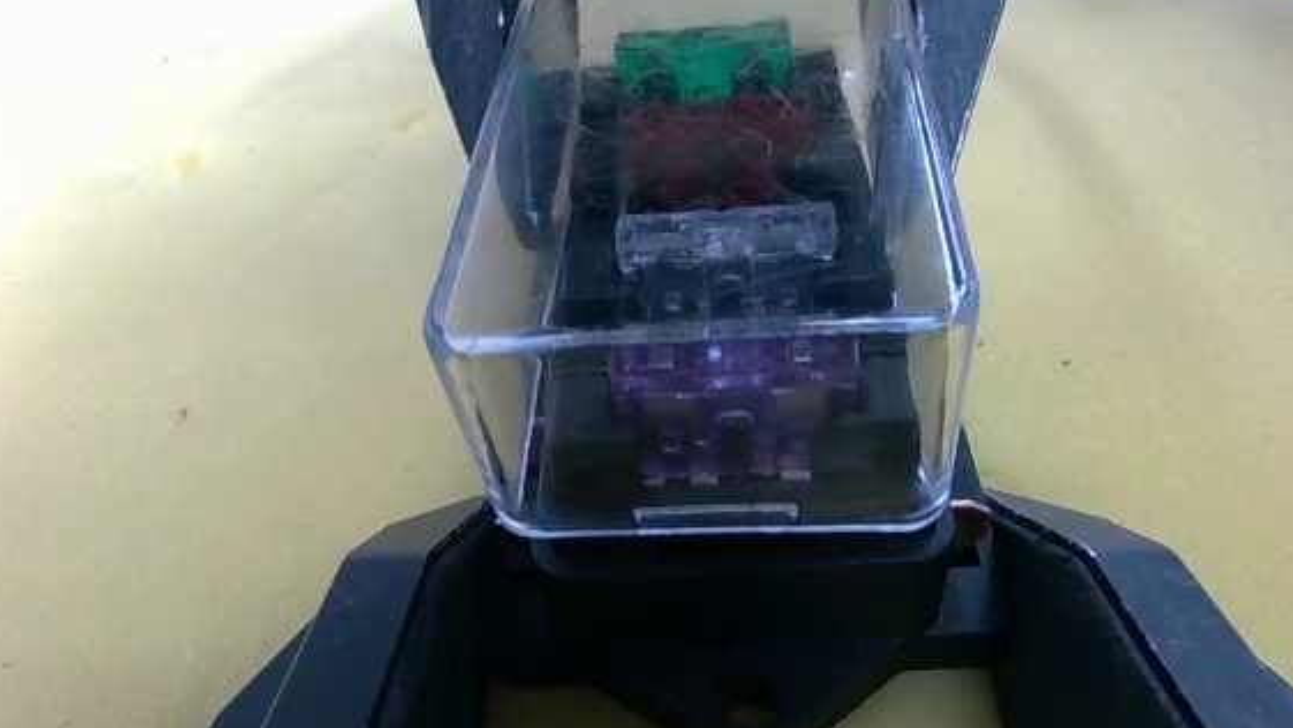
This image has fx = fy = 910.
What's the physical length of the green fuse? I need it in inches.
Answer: about 0.8 inches
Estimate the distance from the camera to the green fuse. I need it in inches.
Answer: about 4.0 inches
